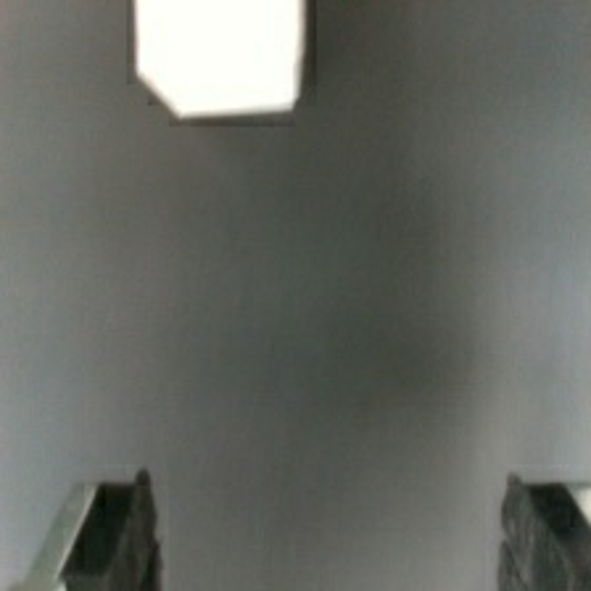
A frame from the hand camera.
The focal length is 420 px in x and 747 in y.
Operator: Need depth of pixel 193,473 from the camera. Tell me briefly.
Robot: Roughly 11.7cm.
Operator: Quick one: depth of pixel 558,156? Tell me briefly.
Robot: I'd estimate 11.5cm.
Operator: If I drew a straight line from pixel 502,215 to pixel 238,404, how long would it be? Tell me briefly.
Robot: That's roughly 7.9cm.
